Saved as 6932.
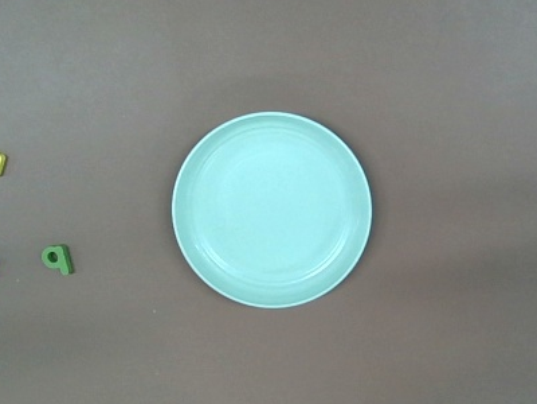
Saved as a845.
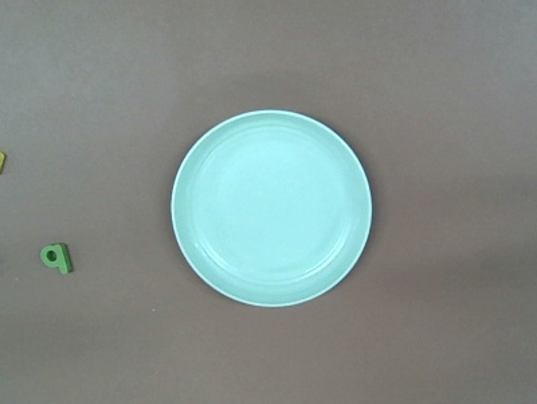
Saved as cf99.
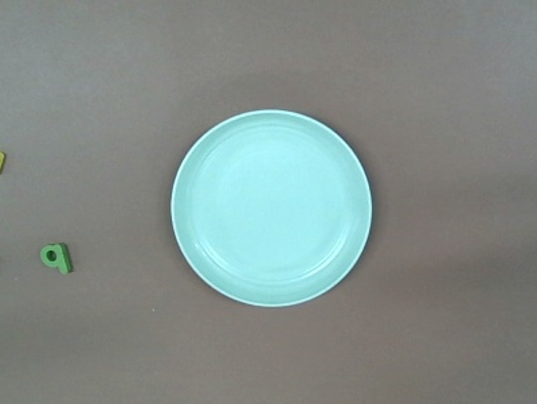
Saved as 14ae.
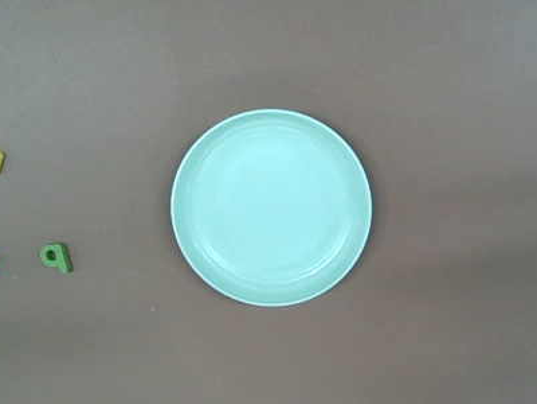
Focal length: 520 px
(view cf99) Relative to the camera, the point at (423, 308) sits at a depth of 551 mm.
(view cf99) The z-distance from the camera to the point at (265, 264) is 549 mm.
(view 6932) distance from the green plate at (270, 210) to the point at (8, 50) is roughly 296 mm
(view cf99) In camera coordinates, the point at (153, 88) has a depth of 528 mm.
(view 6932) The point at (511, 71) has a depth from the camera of 506 mm.
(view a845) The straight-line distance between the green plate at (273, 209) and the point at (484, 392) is 322 mm.
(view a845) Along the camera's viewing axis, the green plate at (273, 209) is 539 mm out.
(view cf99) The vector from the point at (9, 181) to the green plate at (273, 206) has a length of 269 mm.
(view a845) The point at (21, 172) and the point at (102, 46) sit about 154 mm from each other.
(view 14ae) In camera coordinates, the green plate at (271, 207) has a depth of 538 mm.
